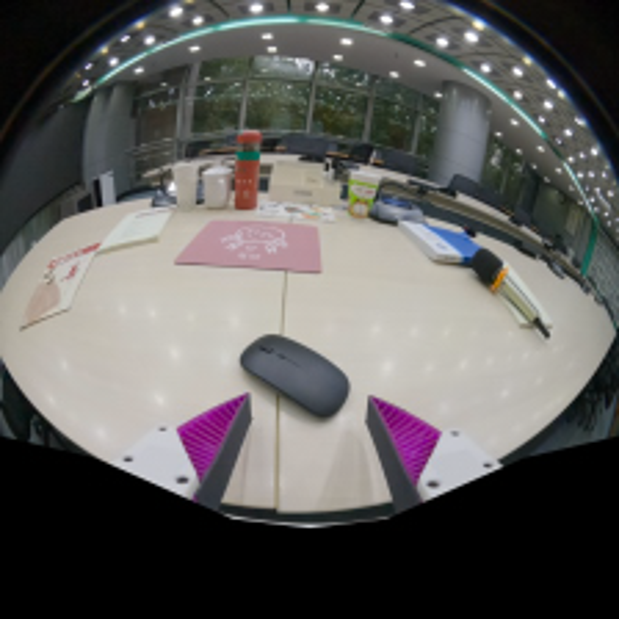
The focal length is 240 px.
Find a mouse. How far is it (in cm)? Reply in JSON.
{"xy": [302, 374], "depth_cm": 21.5}
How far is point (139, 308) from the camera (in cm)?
27.9
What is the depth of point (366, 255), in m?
0.465
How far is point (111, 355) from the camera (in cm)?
21.3
